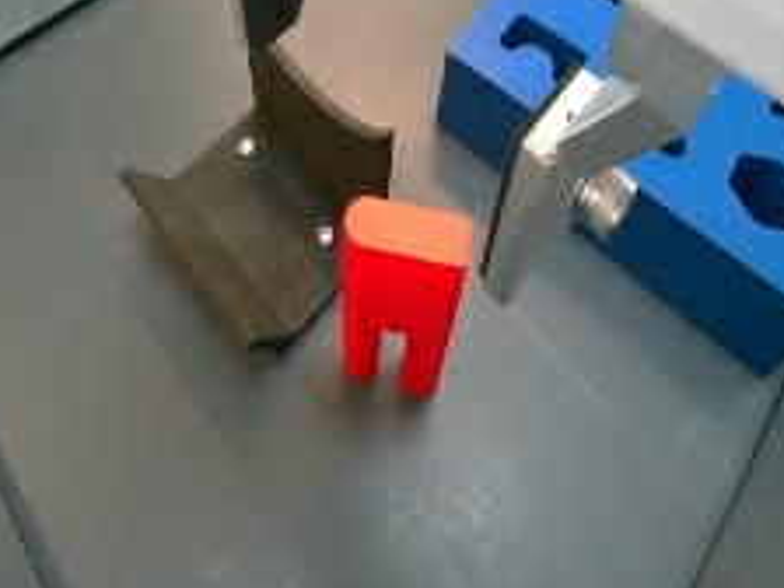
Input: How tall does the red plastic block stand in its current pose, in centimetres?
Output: 10.0 centimeters
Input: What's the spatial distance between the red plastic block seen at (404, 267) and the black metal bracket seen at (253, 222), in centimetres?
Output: 14.2 centimeters
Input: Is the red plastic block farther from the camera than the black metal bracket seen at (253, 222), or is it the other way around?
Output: the black metal bracket
